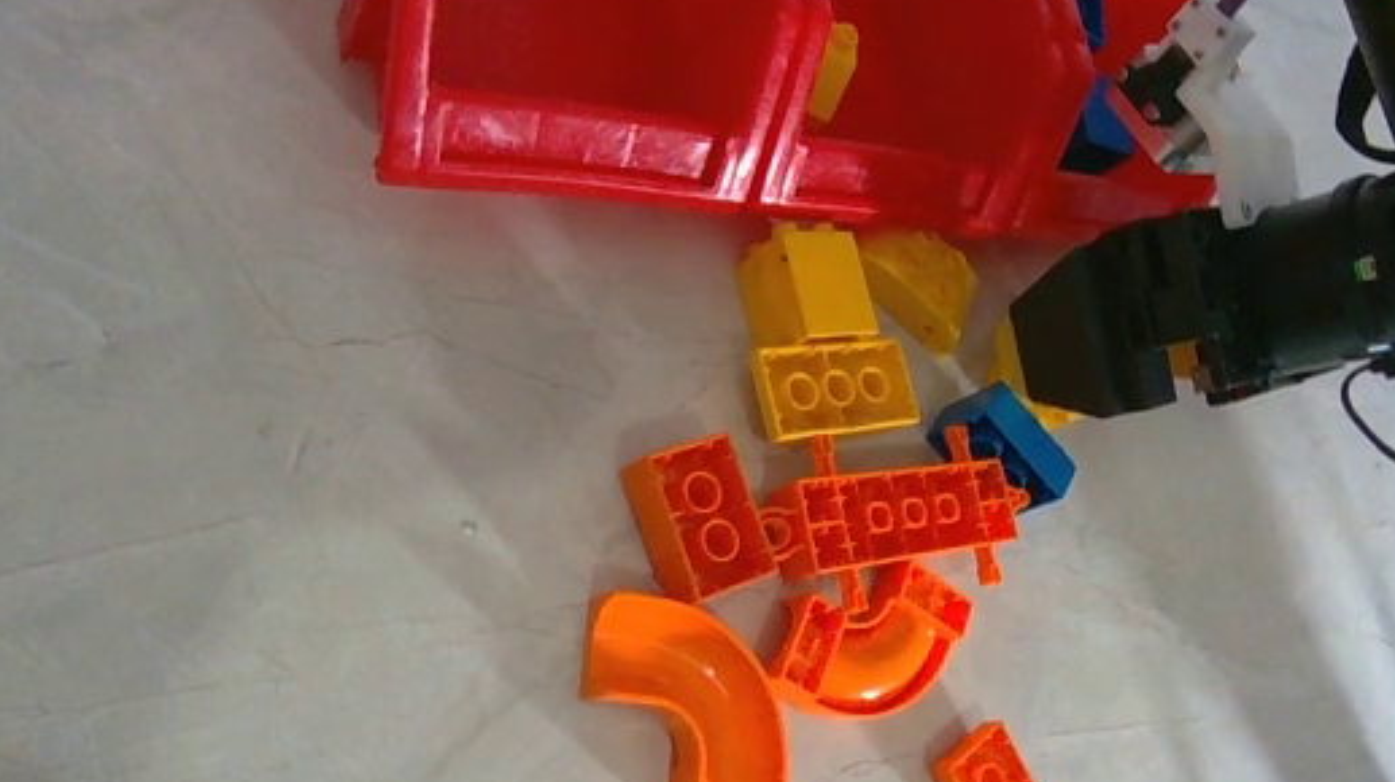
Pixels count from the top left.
Would a 20 mm slot accommodate the yellow brick at (805, 287) widthwise? -> nope
